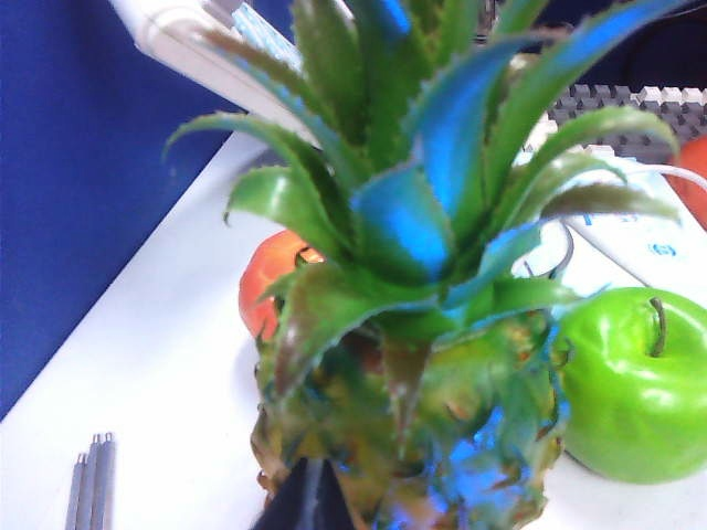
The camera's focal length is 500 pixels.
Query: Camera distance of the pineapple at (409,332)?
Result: The pineapple at (409,332) sits 108 millimeters from the camera.
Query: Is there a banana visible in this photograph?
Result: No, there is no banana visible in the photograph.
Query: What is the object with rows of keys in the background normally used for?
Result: Typing on a computer
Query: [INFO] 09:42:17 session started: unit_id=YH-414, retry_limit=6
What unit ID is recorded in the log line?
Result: The unit ID recorded in the log line is YH-414.
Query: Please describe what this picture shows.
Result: The picture shows a pineapple with long green leaves on a white surface, with a green apple, reddish-orange round objects, three slender grey sticks and part of a keyboard around it.
